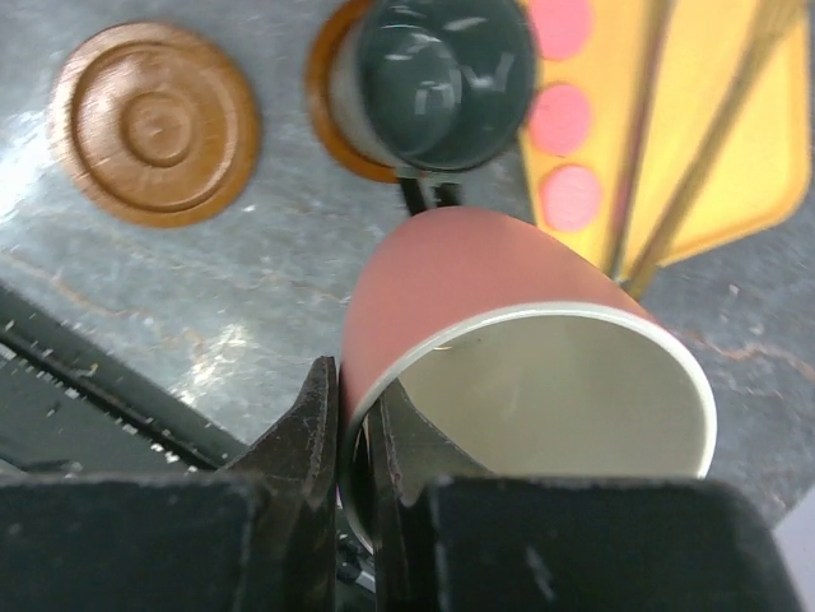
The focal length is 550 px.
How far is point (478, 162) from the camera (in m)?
0.261
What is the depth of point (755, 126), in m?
0.397
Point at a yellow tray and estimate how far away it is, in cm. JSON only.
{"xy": [757, 185], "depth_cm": 40.9}
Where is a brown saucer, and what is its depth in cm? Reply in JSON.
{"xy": [153, 107], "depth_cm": 30.3}
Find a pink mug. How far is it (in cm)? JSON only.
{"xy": [535, 364], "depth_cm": 16.7}
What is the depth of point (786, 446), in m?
0.493
